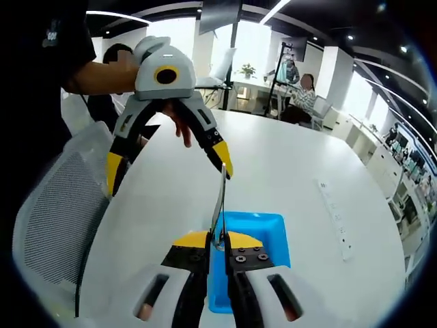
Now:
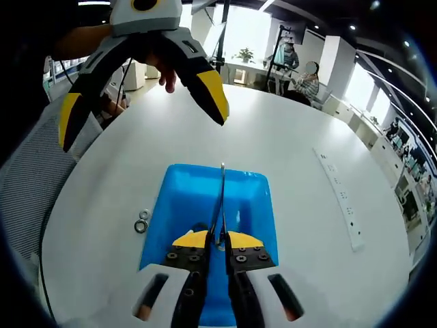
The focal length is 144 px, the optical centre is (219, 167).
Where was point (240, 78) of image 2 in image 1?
[242, 93]
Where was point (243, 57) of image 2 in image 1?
[245, 72]
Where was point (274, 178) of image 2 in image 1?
[284, 210]
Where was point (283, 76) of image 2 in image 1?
[286, 93]
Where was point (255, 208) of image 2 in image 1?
[273, 236]
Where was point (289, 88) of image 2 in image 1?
[290, 103]
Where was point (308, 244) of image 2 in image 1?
[308, 257]
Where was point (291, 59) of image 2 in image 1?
[291, 74]
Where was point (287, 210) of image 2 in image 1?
[294, 235]
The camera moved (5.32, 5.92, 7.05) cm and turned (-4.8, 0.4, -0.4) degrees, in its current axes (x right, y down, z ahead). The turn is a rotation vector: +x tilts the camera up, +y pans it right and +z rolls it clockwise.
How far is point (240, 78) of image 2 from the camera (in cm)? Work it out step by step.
Match in image 1: (242, 93)
Lens distortion: too large to triangulate
Depth by eye ≈ 281.2 cm
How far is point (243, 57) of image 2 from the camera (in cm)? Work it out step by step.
Match in image 1: (245, 72)
Lens distortion: too large to triangulate
Depth by eye ≈ 227.2 cm
